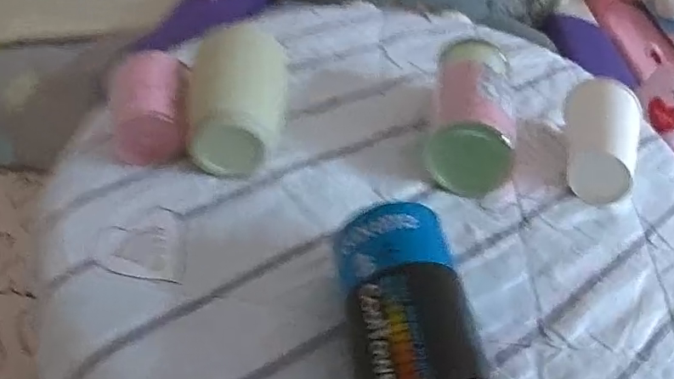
Splitting the image down the middle and listing items per half, on which half's list, left or right, does the white paper cup seen at (602, 141) not appear?
[1] left [2] right
=> 1
A tight bounding box around the small pink cup seen at (144, 118) must grow to also include the white paper cup seen at (602, 141). Which side edge has to be pushed outward, the left or right one?
[1] right [2] left
=> 1
To keep a tool well away from the blue cap seen at (393, 238), on which side of the small pink cup seen at (144, 118) should it wait, left or right in the image?
[1] left [2] right
=> 1
Suppose the pale green cup seen at (236, 103) and the blue cap seen at (393, 238) swapped positions. From the camera's view, which side of the pale green cup seen at (236, 103) would the blue cap seen at (393, 238) sit on, left or right?
[1] right [2] left
=> 2
